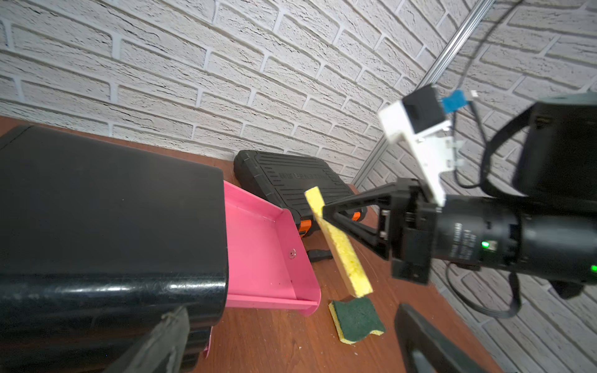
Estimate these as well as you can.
Prompt: What's the camera depth reading for the green-topped sponge near (357, 318)? Use m. Round it.
Response: 0.41 m, roughly.

Prompt: For the yellow sponge near (339, 249) and the point at (83, 281), whose distance to the camera is larger?
Response: That would be the yellow sponge near (339, 249).

Prompt: In this photo, does the point at (69, 259) lie less than 0.3 m from the point the shot was taken from? Answer yes or no.
Response: Yes.

Prompt: What's the distance from my viewpoint to the point at (148, 195)? Use m. Round it.
Response: Estimated at 0.21 m.

Prompt: How long would a straight line from the green-topped sponge near (357, 318) to the yellow sponge near (339, 249) be? Use m. Round it.
Response: Close to 0.25 m.

Prompt: Depth reading at the point at (93, 245)? Use m. Round it.
Response: 0.15 m or so.

Prompt: Which sits closer to the camera, the point at (413, 355) or the point at (401, 89), in this frame?
Response: Should be the point at (413, 355).

Prompt: Give me the depth of the point at (291, 78). Use m. Round it.
Response: Roughly 0.60 m.

